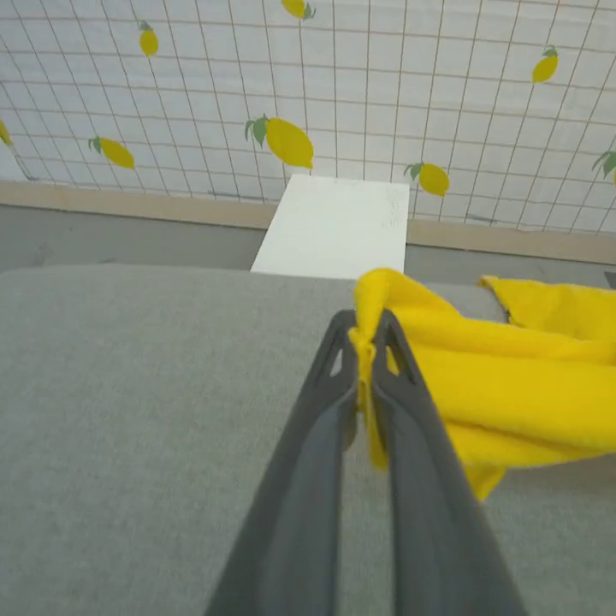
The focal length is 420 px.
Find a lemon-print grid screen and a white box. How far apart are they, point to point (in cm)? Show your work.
Lemon-print grid screen: at (359, 103), depth: about 65.4 cm
White box: at (332, 227), depth: about 66.8 cm
Gap across the image: about 19.6 cm
Depth gap = 66.8 - 65.4 = 1.4 cm
Total distance = sqrt(gap across the image^2 + depth gap^2) = sqrt(19.6^2 + 1.4^2) = 19.6 cm
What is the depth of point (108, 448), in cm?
20.0
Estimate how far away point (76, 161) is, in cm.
79.6
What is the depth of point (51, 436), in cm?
20.6
